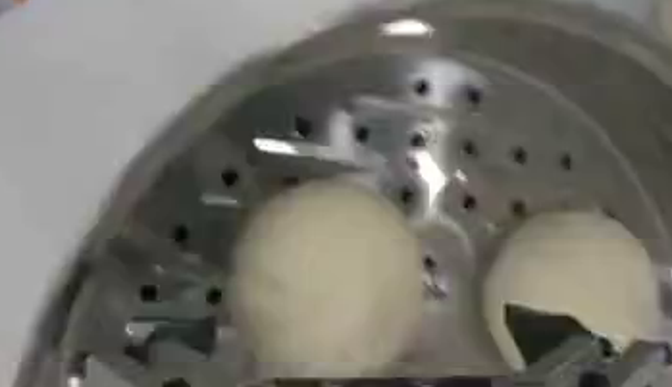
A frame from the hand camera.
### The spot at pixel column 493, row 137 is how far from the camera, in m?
0.274 meters

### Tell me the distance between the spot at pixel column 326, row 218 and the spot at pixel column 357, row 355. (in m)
0.047 meters

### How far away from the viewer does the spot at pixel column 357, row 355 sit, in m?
0.214 meters

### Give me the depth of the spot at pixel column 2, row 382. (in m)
0.358 meters

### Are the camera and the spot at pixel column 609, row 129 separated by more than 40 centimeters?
No

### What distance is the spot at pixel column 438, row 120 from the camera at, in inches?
10.5 inches

